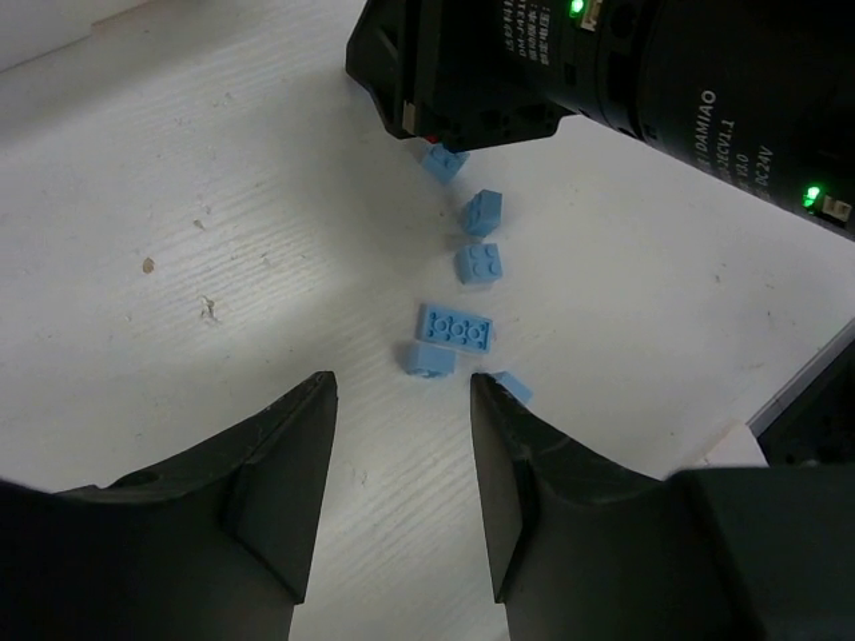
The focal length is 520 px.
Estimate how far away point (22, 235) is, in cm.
18.1
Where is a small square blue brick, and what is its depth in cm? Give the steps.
Pixel: (482, 214)
Endpoints: (482, 191), (482, 237)
Apparent size = 237 - 191 = 46 px
True size: about 2.0 cm
Depth = focal length * true size / apparent size = 520 * 2.0 / 46 = 22.6 cm
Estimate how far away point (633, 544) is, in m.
0.04
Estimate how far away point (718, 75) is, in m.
0.09
